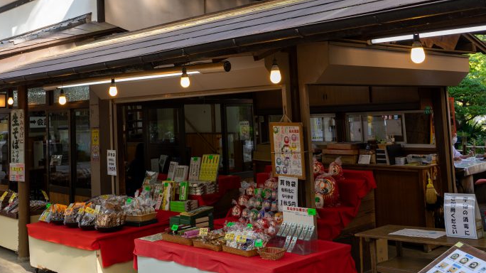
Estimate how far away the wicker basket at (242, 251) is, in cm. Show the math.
Opposite edges: (222, 249), (257, 254)
Real span ≈ 35.2 cm
Span in pixels = √((257 - 222)² + (254 - 249)²) = 35 px
Focal length ≈ 540 px
Distance from the camera = focal length · real span / span in pixels = 540 · 35.2 / 35 = 543.1 cm
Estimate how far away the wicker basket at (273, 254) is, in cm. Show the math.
Opposite edges: (257, 250), (286, 252)
Real span ≈ 27.6 cm
Span in pixels = √((286 - 257)² + (252 - 250)²) = 29 px
Distance from the camera = focal length · real span / span in pixels = 540 · 27.6 / 29 = 513.9 cm
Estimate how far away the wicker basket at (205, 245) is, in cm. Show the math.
Opposite edges: (192, 243), (222, 248)
Real span ≈ 31.2 cm
Span in pixels = √((222 - 192)² + (248 - 243)²) = 30 px
Distance from the camera = focal length · real span / span in pixels = 540 · 31.2 / 30 = 561.6 cm
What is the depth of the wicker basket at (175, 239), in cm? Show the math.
Opposite edges: (161, 236), (192, 242)
Real span ≈ 34.3 cm
Span in pixels = √((192 - 161)² + (242 - 236)²) = 32 px
Distance from the camera = focal length · real span / span in pixels = 540 · 34.3 / 32 = 578.8 cm
